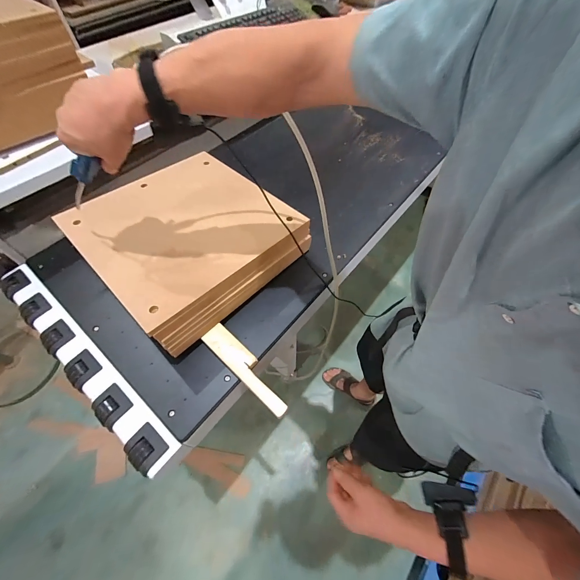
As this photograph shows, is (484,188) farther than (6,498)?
No

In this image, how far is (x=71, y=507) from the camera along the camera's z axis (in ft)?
3.667

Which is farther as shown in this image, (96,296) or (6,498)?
(6,498)

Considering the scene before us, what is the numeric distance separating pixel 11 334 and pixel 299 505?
1727 millimetres

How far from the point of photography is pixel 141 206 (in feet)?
1.926

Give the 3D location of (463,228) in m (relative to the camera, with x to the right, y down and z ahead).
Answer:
(0.178, -0.063, 0.289)

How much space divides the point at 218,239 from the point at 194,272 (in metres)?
0.090

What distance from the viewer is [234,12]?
881 millimetres

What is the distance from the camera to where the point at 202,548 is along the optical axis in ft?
3.404

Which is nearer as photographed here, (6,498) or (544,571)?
(544,571)

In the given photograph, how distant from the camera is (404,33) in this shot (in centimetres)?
22.9

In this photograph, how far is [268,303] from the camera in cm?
60.1

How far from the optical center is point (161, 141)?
382 mm

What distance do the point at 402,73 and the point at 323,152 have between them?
67.0 centimetres

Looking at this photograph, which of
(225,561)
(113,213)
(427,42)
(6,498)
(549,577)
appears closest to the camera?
(427,42)

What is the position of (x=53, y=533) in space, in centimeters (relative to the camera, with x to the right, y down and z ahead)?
(-90.2, 92.7, 107.0)

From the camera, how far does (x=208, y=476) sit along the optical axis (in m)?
1.137

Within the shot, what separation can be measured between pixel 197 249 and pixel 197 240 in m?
0.023

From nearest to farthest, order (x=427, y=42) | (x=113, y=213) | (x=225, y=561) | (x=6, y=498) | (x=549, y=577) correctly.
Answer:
(x=427, y=42), (x=549, y=577), (x=113, y=213), (x=225, y=561), (x=6, y=498)

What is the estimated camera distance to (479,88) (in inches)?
8.43

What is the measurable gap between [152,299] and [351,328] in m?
1.174

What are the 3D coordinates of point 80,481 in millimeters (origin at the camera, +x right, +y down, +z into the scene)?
(-878, 800, 1174)

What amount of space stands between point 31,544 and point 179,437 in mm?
1202
